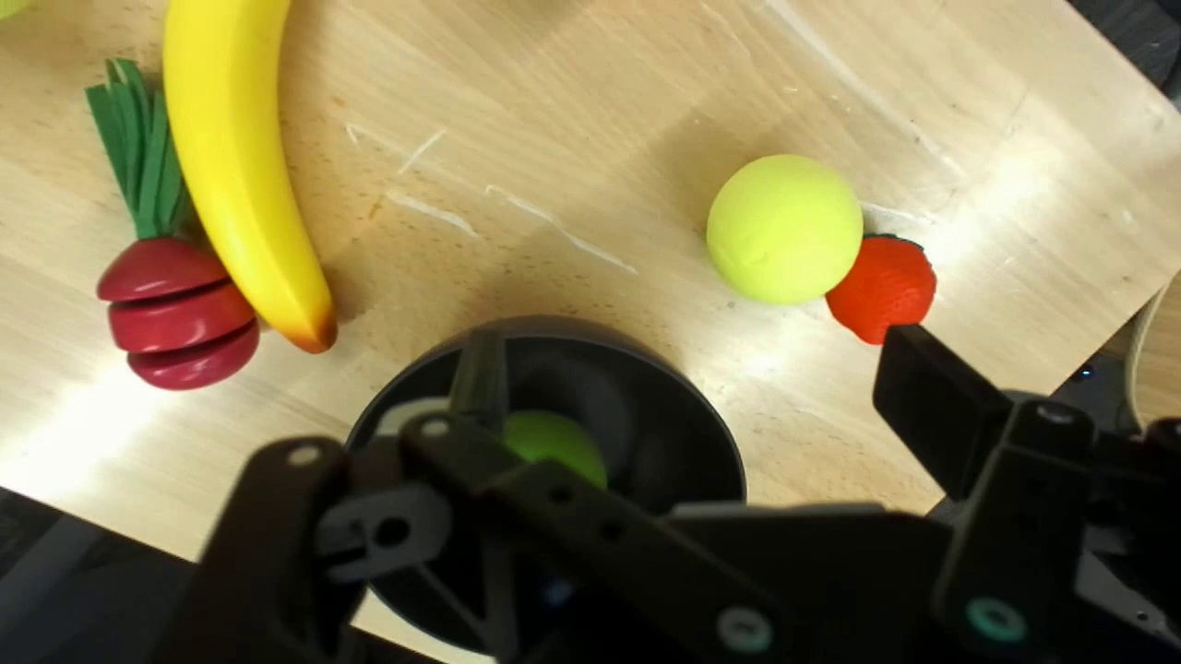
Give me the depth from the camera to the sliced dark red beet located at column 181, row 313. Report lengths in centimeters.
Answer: 26.6 centimeters
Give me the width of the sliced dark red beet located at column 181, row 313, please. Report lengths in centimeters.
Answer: 2.1 centimeters
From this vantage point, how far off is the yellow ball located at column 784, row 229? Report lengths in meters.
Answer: 0.255 meters
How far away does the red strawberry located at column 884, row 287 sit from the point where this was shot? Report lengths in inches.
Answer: 11.1 inches
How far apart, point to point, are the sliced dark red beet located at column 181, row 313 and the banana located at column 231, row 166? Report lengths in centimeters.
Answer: 6.2 centimeters
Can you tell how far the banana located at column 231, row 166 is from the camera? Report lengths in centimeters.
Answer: 25.2 centimeters
